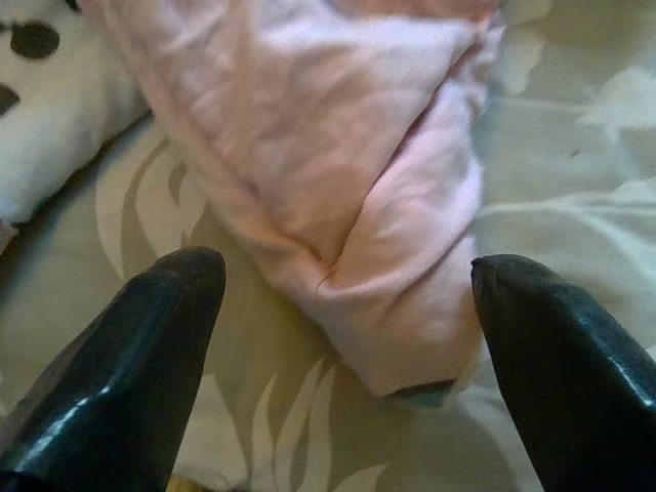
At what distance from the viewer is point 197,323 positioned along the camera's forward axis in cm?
8.1

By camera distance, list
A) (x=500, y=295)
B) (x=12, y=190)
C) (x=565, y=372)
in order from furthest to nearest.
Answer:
(x=12, y=190), (x=500, y=295), (x=565, y=372)

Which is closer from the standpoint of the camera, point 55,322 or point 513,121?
point 55,322

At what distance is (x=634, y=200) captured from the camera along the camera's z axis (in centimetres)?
16.7

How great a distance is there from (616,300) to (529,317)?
10.6cm

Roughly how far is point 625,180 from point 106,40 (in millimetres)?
216

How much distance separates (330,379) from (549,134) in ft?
0.461

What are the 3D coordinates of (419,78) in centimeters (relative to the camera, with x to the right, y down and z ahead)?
(2.6, -4.6, 11.3)

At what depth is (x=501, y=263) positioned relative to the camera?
0.095 m

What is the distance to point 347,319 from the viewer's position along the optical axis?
0.349 ft

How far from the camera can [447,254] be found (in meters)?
0.104

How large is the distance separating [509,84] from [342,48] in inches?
4.46

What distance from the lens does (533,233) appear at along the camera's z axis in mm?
161

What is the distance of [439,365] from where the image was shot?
0.343ft

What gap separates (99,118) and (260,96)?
8.7cm

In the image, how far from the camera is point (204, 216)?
0.518 feet

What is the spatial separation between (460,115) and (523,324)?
0.231 ft

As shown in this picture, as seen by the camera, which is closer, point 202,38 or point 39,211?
point 202,38

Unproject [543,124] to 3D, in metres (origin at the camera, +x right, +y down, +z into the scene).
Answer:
(0.097, -0.052, 0.179)

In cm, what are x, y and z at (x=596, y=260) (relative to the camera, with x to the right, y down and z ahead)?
(10.6, 0.7, 15.8)

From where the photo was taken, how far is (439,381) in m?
0.109

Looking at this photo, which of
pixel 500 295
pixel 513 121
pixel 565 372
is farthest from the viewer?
pixel 513 121

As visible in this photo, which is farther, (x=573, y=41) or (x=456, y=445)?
(x=573, y=41)
